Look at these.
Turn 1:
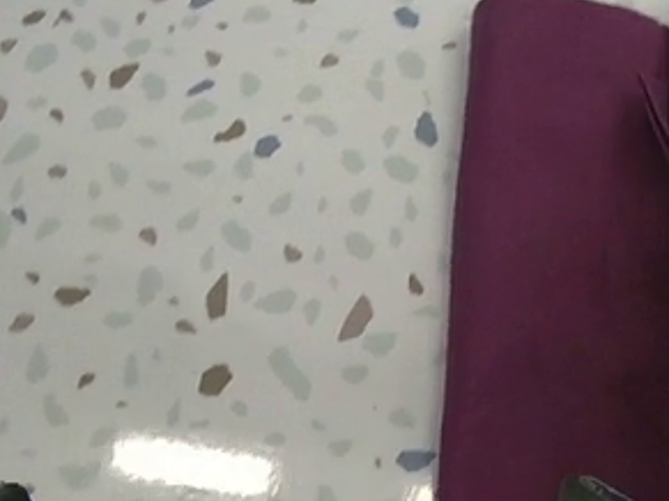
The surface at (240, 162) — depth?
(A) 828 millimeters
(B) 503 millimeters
B
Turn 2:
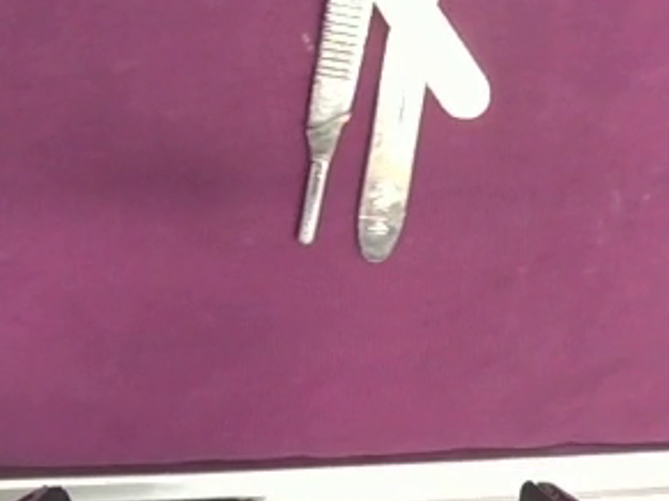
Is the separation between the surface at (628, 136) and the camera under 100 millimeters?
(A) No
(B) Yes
A
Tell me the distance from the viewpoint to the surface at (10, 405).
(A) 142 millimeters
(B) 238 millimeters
B
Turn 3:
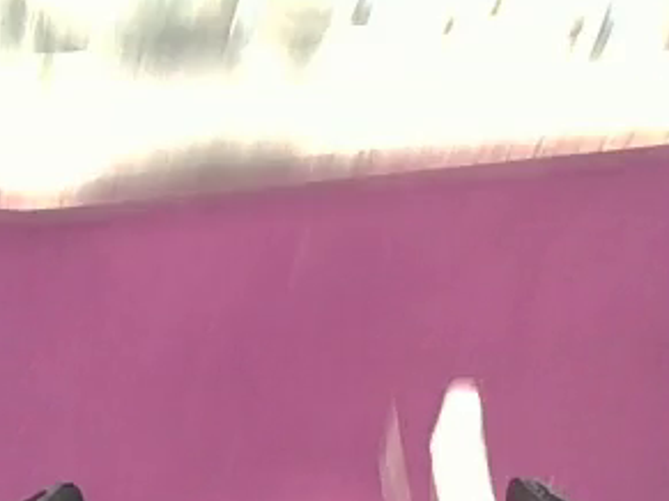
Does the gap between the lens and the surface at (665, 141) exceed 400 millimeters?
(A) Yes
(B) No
B
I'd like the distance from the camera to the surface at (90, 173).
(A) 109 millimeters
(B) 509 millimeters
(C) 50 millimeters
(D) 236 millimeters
D
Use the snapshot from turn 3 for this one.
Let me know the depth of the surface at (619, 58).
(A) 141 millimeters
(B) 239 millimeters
B
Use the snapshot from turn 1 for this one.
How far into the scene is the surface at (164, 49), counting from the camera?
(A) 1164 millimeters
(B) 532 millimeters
B
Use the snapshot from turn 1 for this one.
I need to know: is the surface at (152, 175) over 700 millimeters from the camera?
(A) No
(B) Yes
A
